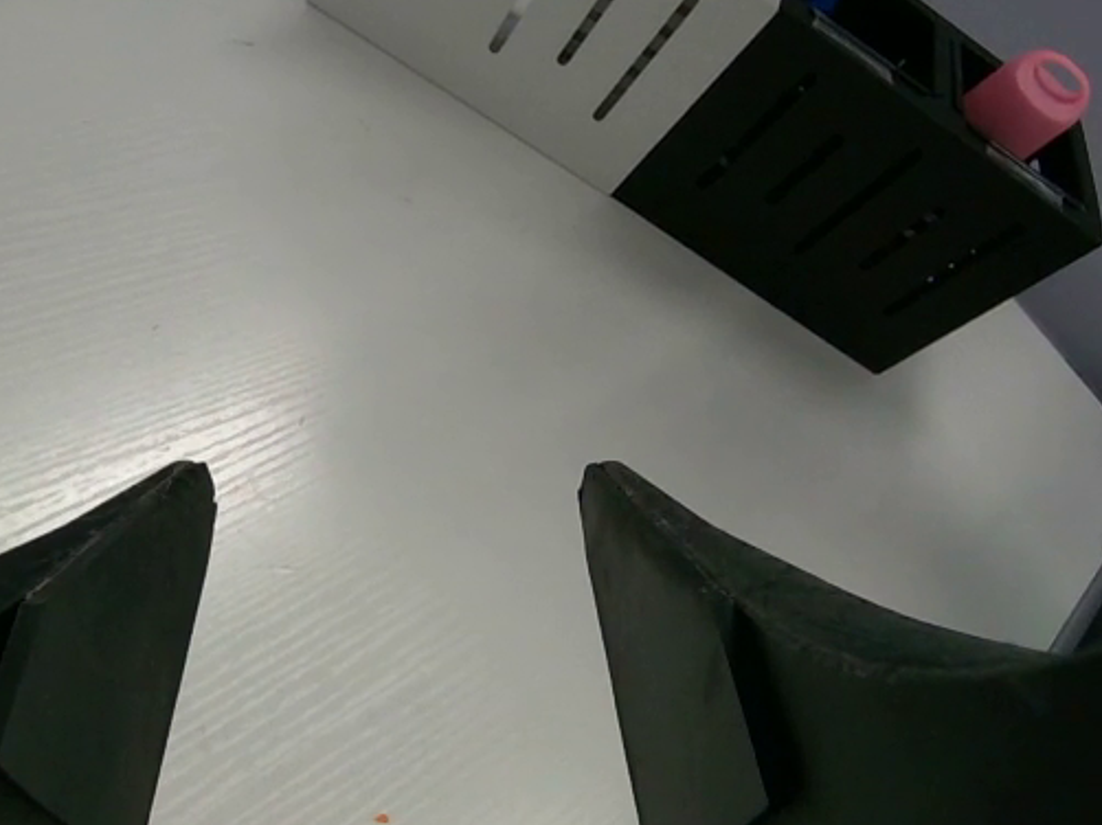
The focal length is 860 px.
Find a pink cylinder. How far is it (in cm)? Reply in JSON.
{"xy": [1032, 97], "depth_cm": 38.9}
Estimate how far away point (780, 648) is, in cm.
6.7
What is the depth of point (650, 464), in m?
0.383
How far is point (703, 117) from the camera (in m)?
0.410
